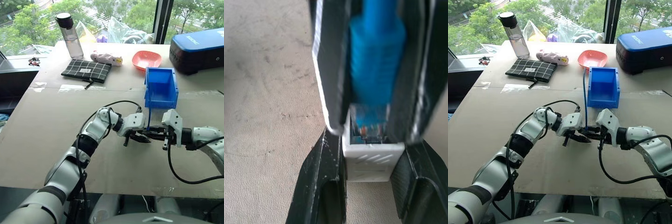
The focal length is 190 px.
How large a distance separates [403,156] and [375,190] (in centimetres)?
2.0

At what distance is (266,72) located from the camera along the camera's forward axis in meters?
0.127

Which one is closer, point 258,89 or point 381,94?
point 381,94

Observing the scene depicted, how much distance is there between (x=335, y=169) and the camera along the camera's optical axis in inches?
2.54

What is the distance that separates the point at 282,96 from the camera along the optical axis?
11.6cm

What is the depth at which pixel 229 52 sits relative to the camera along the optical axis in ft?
0.455

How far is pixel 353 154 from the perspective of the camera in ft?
0.233

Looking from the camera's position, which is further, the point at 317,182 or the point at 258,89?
the point at 258,89

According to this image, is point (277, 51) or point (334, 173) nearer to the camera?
point (334, 173)

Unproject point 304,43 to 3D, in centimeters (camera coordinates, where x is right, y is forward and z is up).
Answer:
(-2.4, 14.1, 5.2)

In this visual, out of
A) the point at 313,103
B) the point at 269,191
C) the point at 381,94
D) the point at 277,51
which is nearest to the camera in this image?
the point at 381,94

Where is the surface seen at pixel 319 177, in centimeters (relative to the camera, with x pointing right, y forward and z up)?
(-0.5, 6.2, -2.2)

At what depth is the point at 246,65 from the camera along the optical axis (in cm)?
13.1

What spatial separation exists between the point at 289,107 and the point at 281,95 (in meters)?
0.011

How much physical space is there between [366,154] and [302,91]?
0.207 feet

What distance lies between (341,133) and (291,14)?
0.452 ft

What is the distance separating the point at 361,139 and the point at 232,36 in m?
0.139

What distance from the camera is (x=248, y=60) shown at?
13.4cm

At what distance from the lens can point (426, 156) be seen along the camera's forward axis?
0.218 ft

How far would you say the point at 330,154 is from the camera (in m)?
0.071

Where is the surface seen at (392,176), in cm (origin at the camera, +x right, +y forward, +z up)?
(2.7, 8.5, -3.0)

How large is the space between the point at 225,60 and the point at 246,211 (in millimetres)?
103

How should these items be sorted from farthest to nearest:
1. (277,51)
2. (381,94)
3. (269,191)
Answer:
1. (277,51)
2. (269,191)
3. (381,94)
